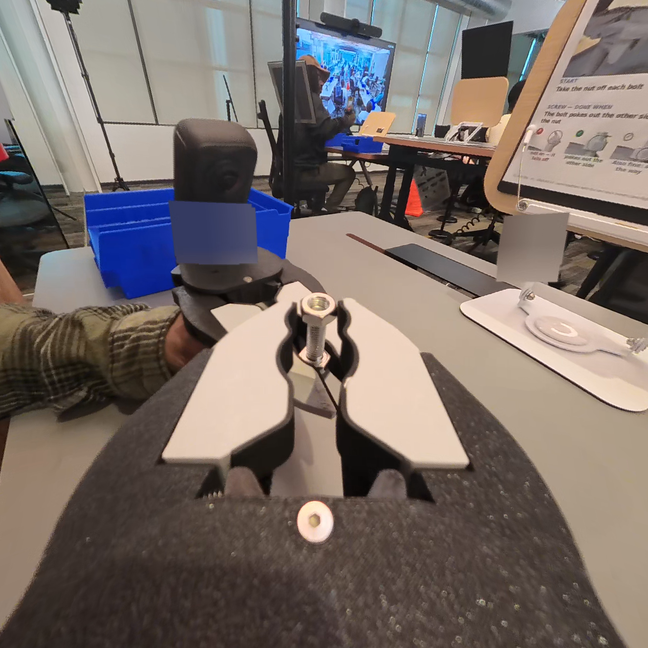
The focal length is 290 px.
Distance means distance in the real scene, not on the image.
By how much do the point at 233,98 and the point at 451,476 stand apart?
5636 mm

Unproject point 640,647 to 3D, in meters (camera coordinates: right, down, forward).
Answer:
(0.177, 0.181, 0.166)

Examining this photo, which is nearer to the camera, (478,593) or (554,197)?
(478,593)

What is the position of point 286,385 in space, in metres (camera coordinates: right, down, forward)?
(-0.011, 0.017, 0.081)

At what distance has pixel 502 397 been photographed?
0.312 m

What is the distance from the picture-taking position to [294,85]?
1111 millimetres

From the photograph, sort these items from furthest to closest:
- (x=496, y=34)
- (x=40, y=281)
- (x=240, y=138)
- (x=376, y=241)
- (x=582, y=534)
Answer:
(x=496, y=34) > (x=376, y=241) > (x=40, y=281) > (x=582, y=534) > (x=240, y=138)

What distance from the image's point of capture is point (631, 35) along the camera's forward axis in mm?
280

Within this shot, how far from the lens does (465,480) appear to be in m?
0.061

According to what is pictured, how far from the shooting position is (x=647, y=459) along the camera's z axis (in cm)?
26.3

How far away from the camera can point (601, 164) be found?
308mm

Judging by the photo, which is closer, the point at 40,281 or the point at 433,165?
the point at 40,281

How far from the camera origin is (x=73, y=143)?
11.004 feet

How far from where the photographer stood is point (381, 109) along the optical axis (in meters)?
4.497

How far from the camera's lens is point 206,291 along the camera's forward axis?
180 mm

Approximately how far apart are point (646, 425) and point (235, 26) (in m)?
5.687

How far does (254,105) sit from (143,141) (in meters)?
1.801

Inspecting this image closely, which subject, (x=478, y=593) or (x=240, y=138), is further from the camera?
(x=240, y=138)

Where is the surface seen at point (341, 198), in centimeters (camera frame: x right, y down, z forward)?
(16.7, -119.8, 273.6)

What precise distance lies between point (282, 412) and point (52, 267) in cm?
60.3

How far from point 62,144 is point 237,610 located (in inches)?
195.63

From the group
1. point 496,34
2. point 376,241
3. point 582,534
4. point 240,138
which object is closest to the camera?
point 240,138
